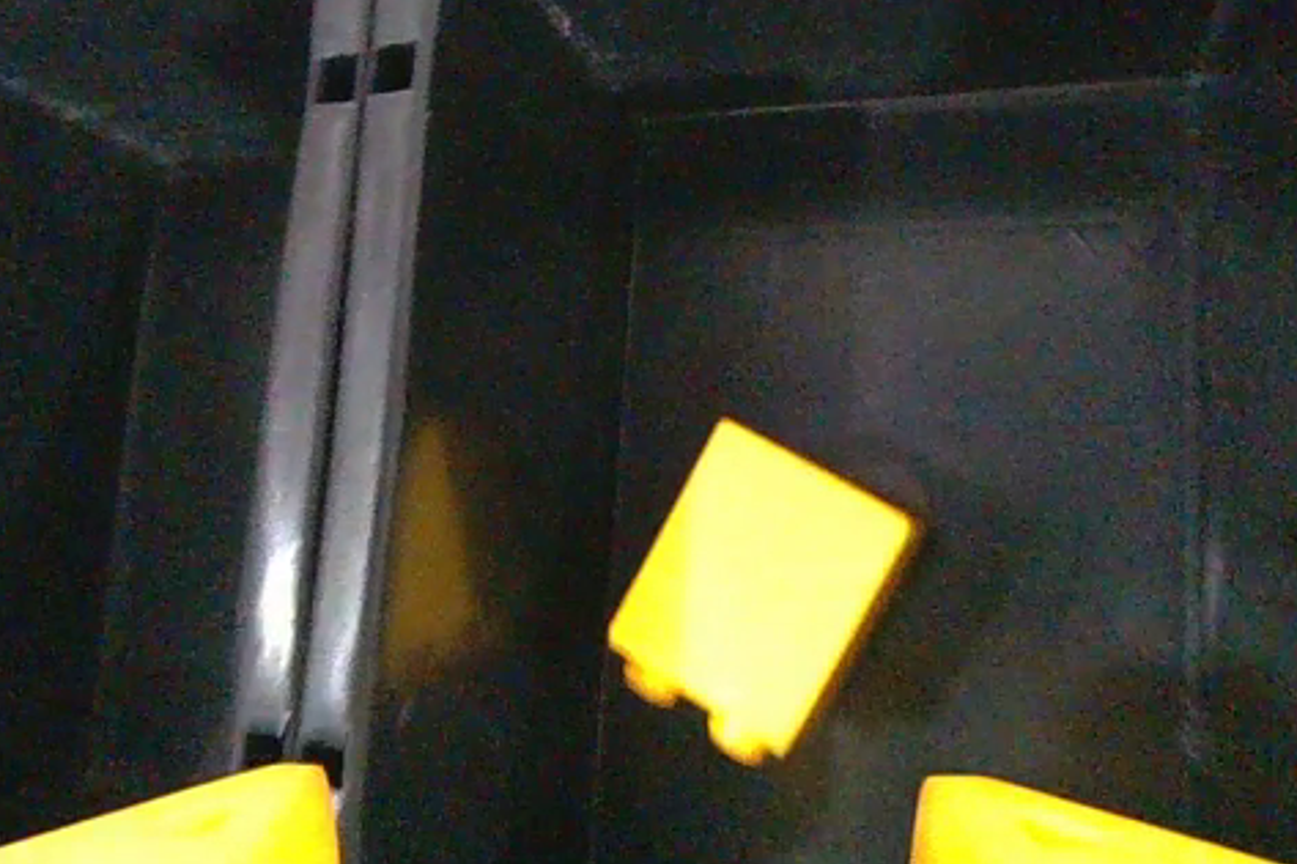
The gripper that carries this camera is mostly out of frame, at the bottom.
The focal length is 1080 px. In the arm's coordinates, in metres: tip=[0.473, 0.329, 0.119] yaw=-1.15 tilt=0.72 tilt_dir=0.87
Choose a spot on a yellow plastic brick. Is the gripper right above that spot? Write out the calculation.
Yellow plastic brick: pixel (763, 580)
Spot straight below the gripper: (836, 736)
Gap right in the picture ≈ -0.004 m
Gap up in the picture ≈ 0.025 m
Picture right, in the arm's axes = (cos(yaw), sin(yaw)) = (cos(-1.15), sin(-1.15)) = (0.408, -0.913)
Picture up, in the arm's axes = (-sin(yaw), cos(yaw)) = (0.913, 0.408)
Move = gap right · picture right + gap up · picture up = -0.004 · (0.408, -0.913) + 0.025 · (0.913, 0.408) = (0.021, 0.014) m
Goal = tip + move = (0.473, 0.329) + (0.021, 0.014) = (0.494, 0.343) m
Distance to move = √(0.021² + 0.014²) = 0.025 m
Lined up (within 0.02 m)? 0.025 ≥ 0.02, so no
